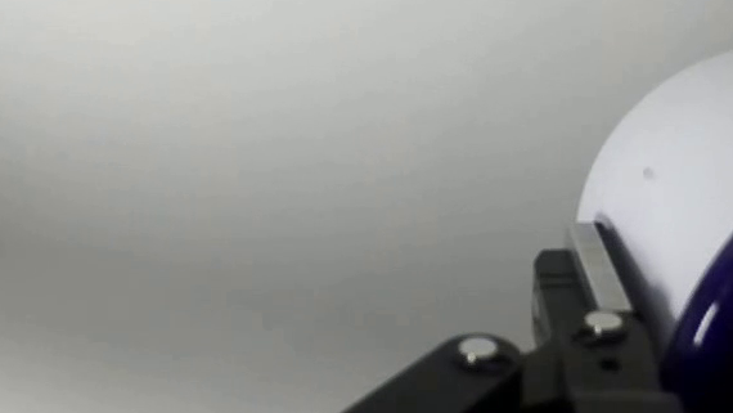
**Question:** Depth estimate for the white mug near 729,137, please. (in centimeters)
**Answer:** 13.8

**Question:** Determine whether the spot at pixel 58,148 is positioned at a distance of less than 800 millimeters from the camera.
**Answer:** Yep.

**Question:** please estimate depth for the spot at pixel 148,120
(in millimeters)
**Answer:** 324

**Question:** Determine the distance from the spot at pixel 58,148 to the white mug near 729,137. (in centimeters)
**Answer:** 25.5

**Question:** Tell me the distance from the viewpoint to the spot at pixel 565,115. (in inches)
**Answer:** 12.2

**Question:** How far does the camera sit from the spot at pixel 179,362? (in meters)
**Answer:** 0.414

